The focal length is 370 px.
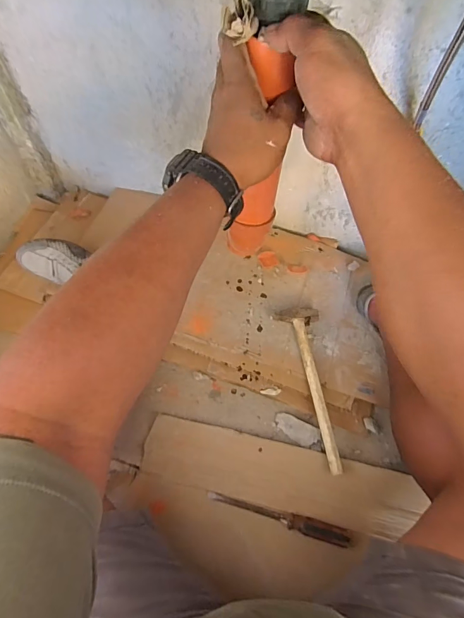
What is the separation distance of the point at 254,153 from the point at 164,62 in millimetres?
494

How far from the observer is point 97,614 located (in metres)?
0.400

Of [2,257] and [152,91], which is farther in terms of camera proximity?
[2,257]

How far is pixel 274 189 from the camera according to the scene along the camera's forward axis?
441 millimetres

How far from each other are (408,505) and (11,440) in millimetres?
599

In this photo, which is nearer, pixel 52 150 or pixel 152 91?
pixel 152 91

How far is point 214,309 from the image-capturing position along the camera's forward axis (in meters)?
0.778

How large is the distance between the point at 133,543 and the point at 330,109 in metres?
0.525

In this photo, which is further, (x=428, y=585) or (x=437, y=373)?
(x=428, y=585)

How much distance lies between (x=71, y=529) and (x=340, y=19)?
2.245 ft

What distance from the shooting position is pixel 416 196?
24.6 cm

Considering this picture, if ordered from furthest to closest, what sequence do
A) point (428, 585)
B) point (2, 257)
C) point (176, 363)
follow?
1. point (2, 257)
2. point (176, 363)
3. point (428, 585)

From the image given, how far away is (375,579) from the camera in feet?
1.527

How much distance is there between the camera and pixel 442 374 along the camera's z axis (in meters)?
0.233

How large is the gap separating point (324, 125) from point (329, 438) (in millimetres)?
521

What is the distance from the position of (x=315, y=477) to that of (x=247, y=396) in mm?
191

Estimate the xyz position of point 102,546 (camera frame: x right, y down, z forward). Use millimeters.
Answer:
(-156, 287, 444)

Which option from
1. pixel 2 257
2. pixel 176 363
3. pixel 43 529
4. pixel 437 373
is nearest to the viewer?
pixel 43 529

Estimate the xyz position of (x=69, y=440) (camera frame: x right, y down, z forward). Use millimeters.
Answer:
(-99, 80, 224)

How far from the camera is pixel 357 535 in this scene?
590mm

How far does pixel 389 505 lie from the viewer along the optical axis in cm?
58.9

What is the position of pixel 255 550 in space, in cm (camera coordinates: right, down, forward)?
(3.7, 38.0, 58.0)

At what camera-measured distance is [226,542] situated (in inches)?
23.20
